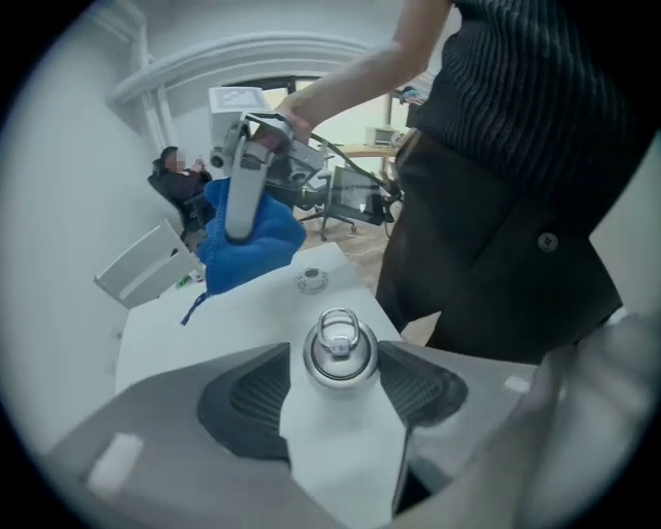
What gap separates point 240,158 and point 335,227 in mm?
1676

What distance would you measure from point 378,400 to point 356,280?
20.8cm

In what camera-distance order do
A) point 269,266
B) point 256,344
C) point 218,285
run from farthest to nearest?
point 256,344 > point 269,266 > point 218,285

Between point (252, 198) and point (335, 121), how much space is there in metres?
2.73

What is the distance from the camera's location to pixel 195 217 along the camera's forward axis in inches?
45.32

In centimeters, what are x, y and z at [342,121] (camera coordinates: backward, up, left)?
(-187.7, 220.8, -16.3)

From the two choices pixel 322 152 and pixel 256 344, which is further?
pixel 256 344

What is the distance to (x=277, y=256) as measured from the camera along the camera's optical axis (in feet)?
0.49

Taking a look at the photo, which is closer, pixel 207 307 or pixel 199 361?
pixel 199 361

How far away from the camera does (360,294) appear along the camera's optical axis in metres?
0.29

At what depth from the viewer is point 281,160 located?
0.16 m

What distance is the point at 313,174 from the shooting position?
178mm

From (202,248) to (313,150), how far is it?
17.4cm

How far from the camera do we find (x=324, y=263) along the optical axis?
1.102 ft

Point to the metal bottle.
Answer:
(339, 349)

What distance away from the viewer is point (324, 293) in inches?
11.24

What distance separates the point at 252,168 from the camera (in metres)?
0.12

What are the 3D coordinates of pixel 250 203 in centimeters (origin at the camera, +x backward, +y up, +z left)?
(-12.7, 5.7, 7.4)
